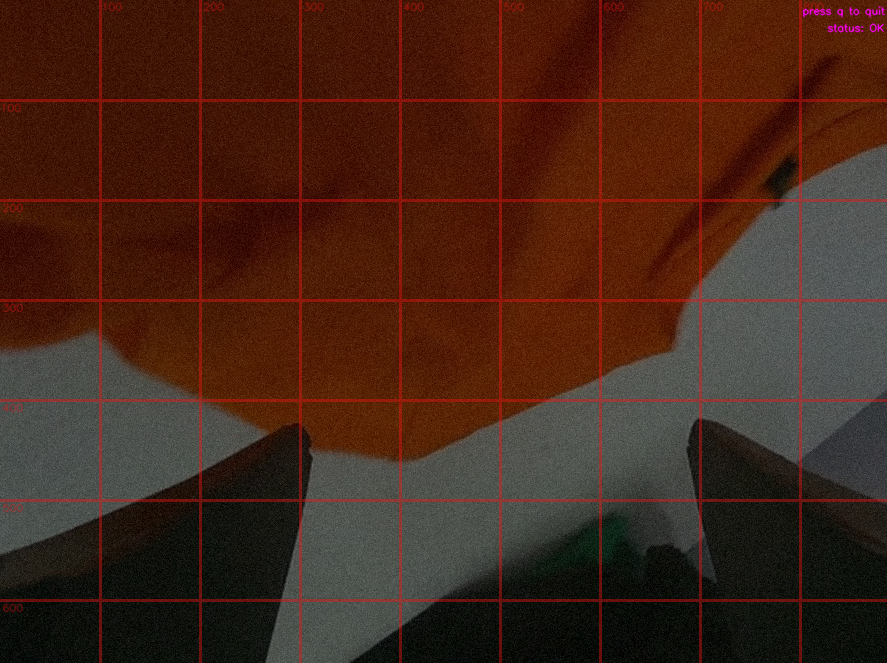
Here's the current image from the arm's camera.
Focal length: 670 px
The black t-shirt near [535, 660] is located 23.2 cm from the end effector's fingertips.
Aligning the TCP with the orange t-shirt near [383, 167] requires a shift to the left.
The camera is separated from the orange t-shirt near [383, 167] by 18.5 cm.
